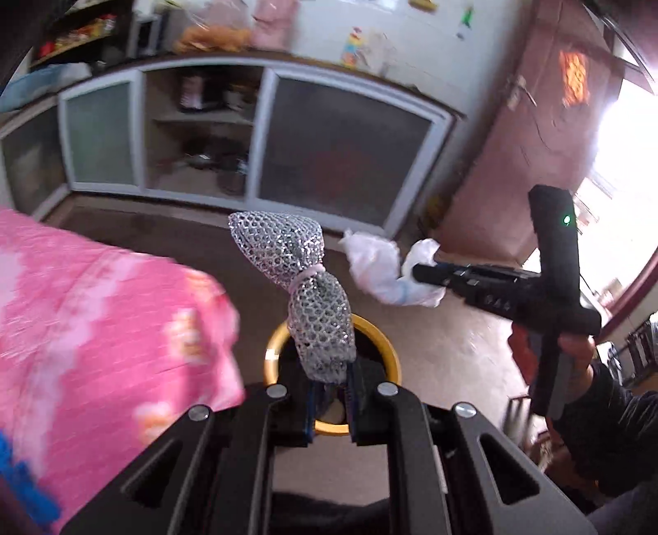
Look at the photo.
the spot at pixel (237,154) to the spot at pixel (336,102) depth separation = 36 centimetres
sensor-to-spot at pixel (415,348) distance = 90 centimetres
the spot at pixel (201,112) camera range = 86 centimetres
